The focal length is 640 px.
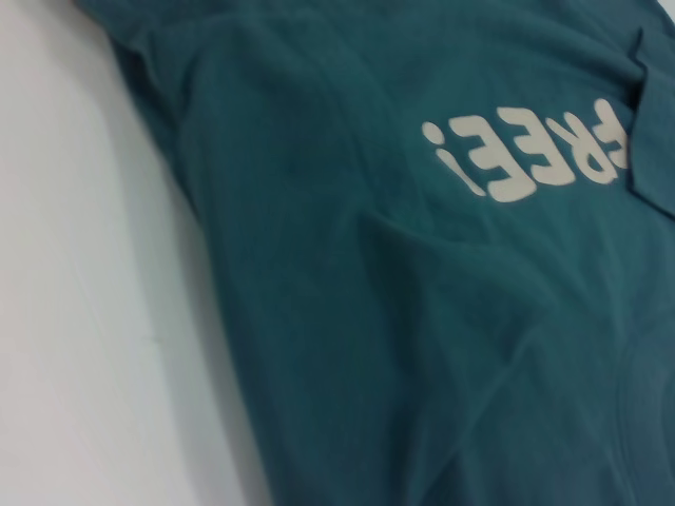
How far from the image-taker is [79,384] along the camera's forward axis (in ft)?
0.64

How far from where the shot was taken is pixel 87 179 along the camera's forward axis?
9.11 inches

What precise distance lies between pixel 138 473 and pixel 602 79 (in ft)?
1.28

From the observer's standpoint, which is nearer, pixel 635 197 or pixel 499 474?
pixel 499 474

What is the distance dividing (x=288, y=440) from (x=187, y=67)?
5.59 inches

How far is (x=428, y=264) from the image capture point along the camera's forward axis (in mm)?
255

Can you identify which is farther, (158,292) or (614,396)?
(614,396)

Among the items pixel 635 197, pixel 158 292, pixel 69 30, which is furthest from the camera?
pixel 635 197

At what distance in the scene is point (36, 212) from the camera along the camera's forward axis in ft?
0.71

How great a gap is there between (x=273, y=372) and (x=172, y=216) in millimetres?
71

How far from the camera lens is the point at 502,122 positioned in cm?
36.1

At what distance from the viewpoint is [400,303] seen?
24.6 centimetres

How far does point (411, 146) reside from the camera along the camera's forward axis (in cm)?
31.5

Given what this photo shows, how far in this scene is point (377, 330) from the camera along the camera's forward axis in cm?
23.8

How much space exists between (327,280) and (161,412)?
0.251ft

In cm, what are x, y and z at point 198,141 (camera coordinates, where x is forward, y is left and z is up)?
(24.0, 4.9, 4.3)

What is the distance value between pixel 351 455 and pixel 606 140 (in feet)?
0.94

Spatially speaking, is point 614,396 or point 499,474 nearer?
point 499,474

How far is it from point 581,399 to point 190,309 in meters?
0.17

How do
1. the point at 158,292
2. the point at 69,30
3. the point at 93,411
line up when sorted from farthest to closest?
the point at 69,30 > the point at 158,292 > the point at 93,411

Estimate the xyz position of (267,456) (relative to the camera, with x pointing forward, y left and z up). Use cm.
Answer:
(20.6, 2.0, -6.4)

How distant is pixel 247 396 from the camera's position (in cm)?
21.3

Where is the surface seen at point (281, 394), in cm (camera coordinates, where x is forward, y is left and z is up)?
(21.3, 1.6, -4.6)
